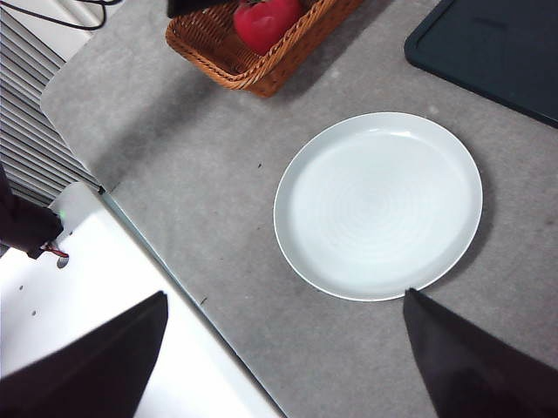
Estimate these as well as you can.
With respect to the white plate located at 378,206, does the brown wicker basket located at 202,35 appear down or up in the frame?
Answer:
up
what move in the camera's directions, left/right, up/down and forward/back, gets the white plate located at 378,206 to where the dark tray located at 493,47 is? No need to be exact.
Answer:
right by 12 cm, up by 16 cm, forward by 2 cm
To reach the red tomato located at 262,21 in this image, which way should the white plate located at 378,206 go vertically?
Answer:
up
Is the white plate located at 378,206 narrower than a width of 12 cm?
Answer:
no
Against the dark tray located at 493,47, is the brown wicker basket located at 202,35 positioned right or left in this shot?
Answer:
left
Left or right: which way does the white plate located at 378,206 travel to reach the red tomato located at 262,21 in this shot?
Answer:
left
